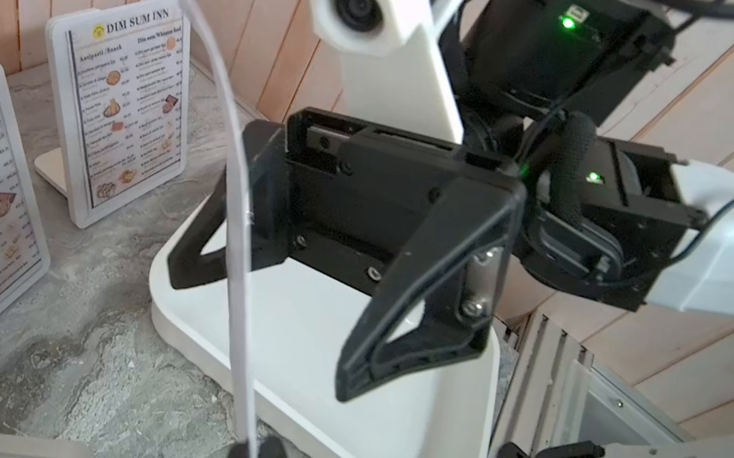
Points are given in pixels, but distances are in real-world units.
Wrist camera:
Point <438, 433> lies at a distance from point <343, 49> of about 48 cm.
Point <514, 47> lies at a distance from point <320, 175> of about 10 cm.
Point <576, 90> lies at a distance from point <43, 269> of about 46 cm.
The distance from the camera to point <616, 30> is 21 cm.
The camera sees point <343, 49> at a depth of 16 cm.
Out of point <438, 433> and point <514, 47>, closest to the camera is point <514, 47>.
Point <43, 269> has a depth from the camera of 44 cm.
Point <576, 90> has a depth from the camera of 24 cm.
